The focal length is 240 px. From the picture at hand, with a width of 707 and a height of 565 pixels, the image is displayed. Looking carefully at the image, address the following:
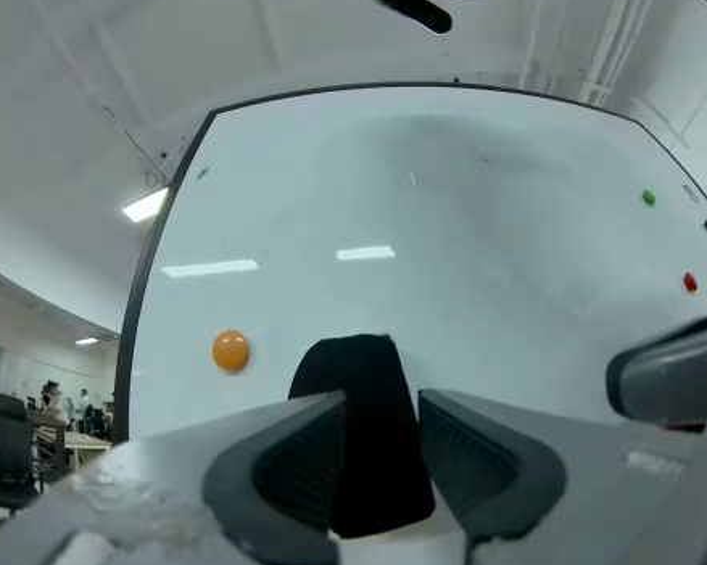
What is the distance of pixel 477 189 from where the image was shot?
0.764 ft

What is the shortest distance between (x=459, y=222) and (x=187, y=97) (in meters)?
2.809

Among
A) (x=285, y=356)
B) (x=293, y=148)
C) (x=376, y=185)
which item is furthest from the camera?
(x=293, y=148)

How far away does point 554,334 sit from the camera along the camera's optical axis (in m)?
0.159

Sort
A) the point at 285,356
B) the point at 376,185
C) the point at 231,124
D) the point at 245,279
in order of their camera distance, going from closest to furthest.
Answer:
1. the point at 285,356
2. the point at 245,279
3. the point at 376,185
4. the point at 231,124

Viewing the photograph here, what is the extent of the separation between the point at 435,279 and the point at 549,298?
0.105 meters

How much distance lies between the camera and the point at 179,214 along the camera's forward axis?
25.0cm

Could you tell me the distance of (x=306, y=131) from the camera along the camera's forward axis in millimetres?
303

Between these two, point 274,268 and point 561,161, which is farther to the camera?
point 561,161

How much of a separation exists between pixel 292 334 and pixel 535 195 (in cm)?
29.3

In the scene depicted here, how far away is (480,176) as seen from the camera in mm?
242

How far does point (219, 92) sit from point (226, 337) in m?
2.633

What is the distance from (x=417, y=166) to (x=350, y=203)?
9.6cm

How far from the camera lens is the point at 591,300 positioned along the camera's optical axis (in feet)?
0.543

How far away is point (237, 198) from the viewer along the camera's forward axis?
0.251 m

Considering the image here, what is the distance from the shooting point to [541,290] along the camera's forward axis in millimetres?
176

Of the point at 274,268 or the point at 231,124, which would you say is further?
the point at 231,124

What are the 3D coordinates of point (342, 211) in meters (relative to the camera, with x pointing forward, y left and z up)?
(0.230, 0.012, 0.069)

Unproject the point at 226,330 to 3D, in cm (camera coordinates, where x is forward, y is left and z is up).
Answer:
(18.5, 10.2, -3.9)

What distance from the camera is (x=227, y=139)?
0.315 metres

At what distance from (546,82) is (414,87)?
2.591 metres

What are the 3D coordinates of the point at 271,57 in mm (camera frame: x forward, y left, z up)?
(1540, 743, 1886)

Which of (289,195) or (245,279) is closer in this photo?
(245,279)
